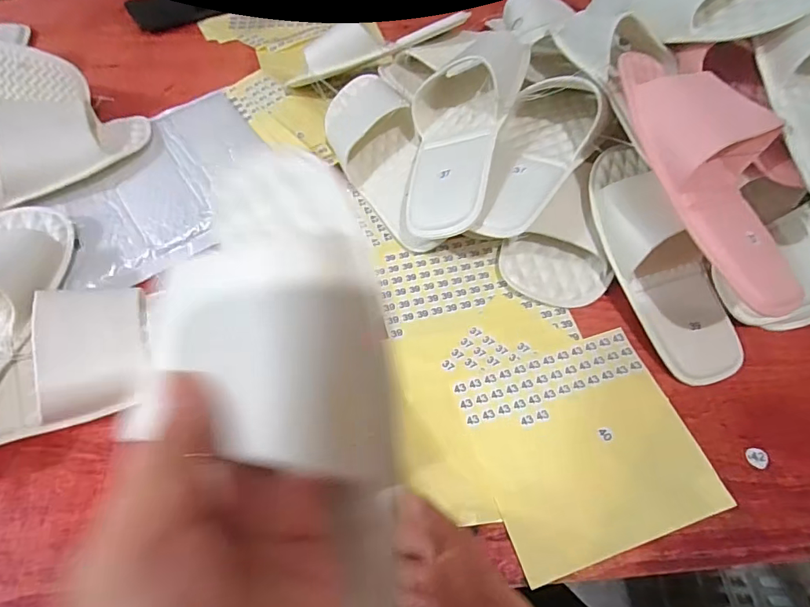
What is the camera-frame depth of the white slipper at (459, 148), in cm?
43.6
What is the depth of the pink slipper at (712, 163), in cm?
36.4
